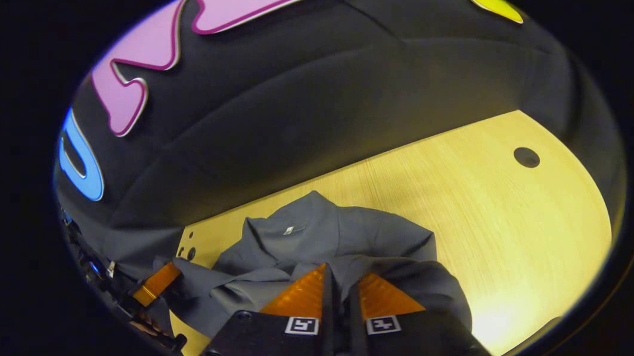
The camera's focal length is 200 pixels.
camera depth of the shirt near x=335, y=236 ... 27 cm
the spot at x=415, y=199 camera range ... 26 cm
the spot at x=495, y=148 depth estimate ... 23 cm
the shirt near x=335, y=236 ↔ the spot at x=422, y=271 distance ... 17 cm
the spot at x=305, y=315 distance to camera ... 7 cm
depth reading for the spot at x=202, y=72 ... 15 cm
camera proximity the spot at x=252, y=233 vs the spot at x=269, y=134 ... the spot at x=269, y=134
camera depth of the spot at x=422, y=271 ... 11 cm
